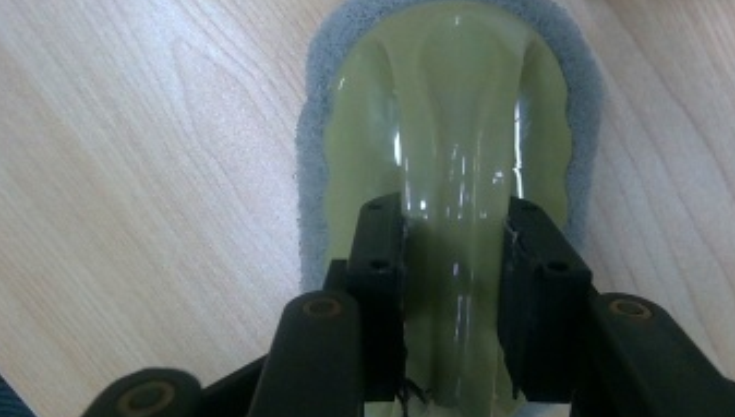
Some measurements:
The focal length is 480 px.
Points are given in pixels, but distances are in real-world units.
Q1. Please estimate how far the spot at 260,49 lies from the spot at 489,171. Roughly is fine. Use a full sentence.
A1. The straight-line distance between the spot at 260,49 and the spot at 489,171 is 9 centimetres.

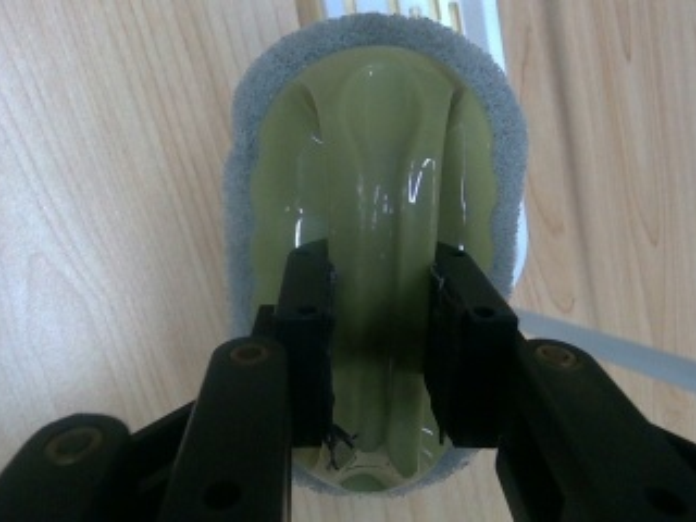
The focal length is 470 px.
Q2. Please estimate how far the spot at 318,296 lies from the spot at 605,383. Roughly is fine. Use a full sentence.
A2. The straight-line distance between the spot at 318,296 and the spot at 605,383 is 4 centimetres.

